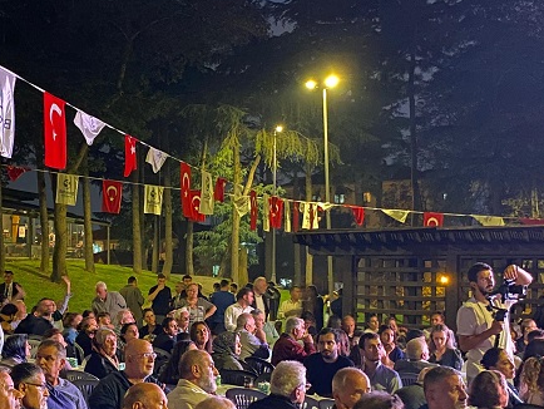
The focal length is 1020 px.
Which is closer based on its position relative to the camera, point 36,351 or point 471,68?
point 36,351

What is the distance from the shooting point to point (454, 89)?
43358mm

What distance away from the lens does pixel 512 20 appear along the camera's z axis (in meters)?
44.0

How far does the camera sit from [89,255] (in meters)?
36.7

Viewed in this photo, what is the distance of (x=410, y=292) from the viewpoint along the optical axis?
68.8 ft

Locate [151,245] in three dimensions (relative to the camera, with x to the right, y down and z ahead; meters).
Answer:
(-5.53, 1.86, 46.44)

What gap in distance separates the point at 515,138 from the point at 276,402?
118 feet

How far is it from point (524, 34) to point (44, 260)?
871 inches

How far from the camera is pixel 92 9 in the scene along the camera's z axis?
30.2 m

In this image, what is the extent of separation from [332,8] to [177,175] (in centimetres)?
867

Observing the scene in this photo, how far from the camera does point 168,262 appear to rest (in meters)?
38.0

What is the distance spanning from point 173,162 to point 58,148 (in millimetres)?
24668

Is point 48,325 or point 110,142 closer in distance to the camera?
point 48,325

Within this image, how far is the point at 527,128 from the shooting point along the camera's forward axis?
134ft

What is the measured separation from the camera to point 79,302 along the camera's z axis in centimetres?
3213

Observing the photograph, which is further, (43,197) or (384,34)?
(384,34)

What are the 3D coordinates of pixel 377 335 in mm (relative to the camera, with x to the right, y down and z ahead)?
(1012, 1263, 9926)

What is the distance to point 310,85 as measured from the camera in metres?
23.1

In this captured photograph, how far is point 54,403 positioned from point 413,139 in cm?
3736

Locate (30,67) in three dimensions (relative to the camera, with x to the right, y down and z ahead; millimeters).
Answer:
(-7117, -4055, 29907)

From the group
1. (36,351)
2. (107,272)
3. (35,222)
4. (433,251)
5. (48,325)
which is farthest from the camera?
(35,222)

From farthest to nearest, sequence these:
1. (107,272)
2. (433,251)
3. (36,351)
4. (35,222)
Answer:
(35,222)
(107,272)
(433,251)
(36,351)

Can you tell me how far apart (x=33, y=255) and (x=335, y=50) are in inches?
643
